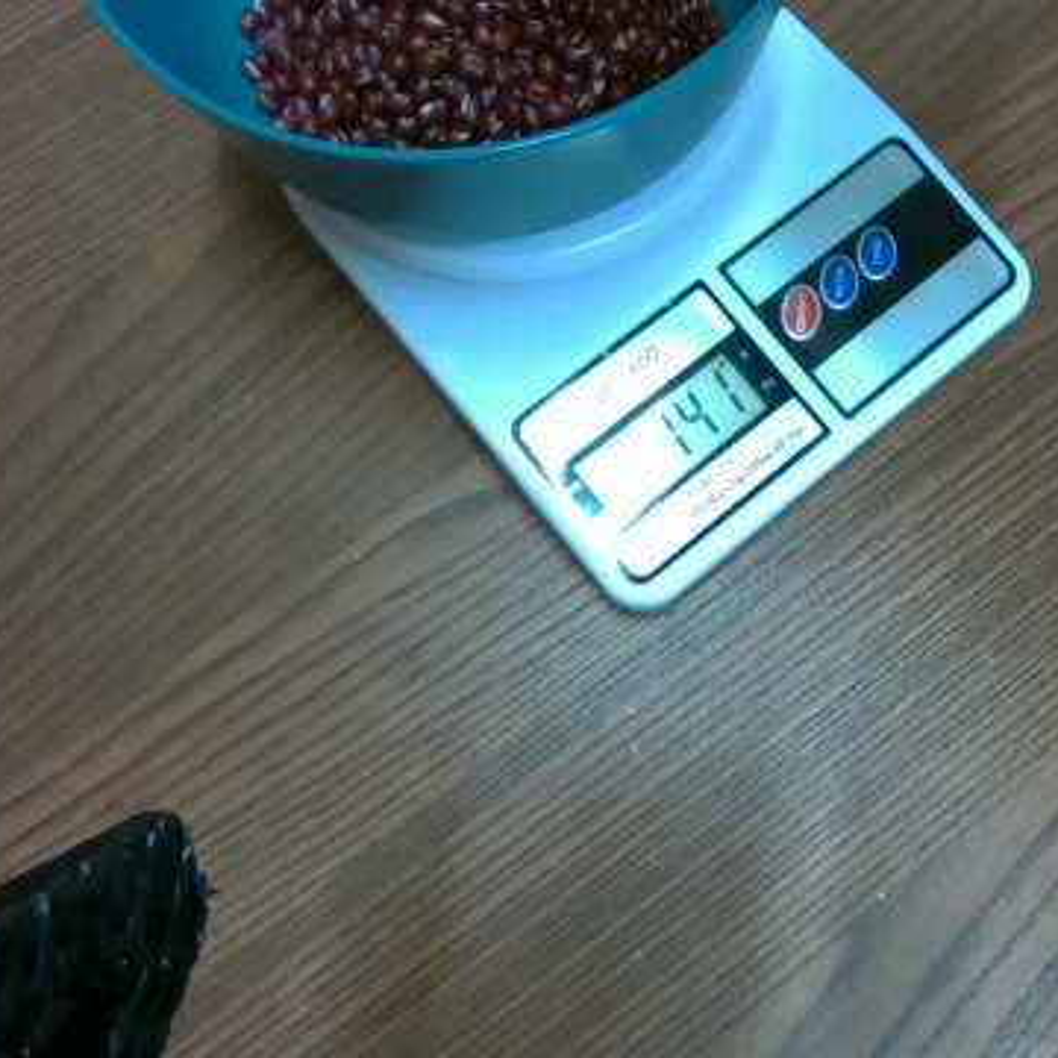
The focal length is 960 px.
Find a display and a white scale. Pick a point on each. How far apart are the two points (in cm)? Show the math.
Display: at (706, 409), depth ≈ 25.8 cm
White scale: at (674, 348), depth ≈ 26.0 cm
Offset across the image ≈ 1.9 cm
Depth offset = 26.0 - 25.8 = 0.2 cm
Total distance = √(offset across the image² + depth offset²) = √(1.9² + 0.2²) = 1.9 cm
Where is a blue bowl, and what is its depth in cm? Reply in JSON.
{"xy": [498, 189], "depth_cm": 19.8}
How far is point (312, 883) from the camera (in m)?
0.24
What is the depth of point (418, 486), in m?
0.27
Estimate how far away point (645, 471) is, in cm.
25.4
